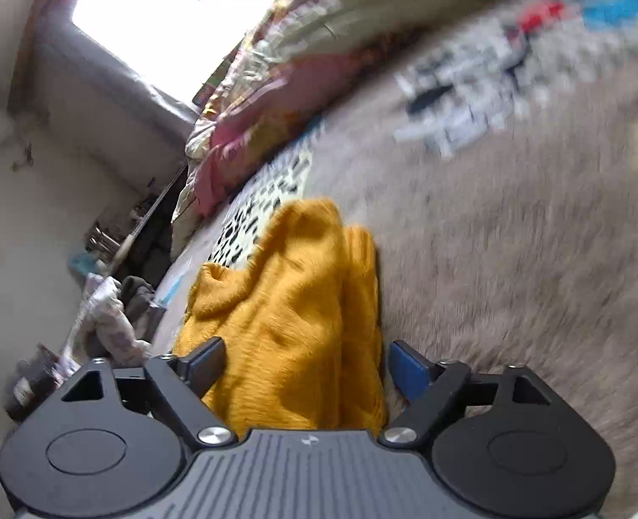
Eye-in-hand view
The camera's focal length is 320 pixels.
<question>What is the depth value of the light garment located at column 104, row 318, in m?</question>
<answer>0.514 m</answer>
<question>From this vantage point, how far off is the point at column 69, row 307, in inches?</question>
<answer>57.5 in</answer>
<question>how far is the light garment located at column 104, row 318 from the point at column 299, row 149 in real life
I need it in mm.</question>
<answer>505 mm</answer>
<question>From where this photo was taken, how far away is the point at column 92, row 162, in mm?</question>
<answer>1898 mm</answer>
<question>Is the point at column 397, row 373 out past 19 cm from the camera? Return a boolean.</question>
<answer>false</answer>
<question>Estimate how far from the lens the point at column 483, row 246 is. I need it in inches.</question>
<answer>5.9 in</answer>
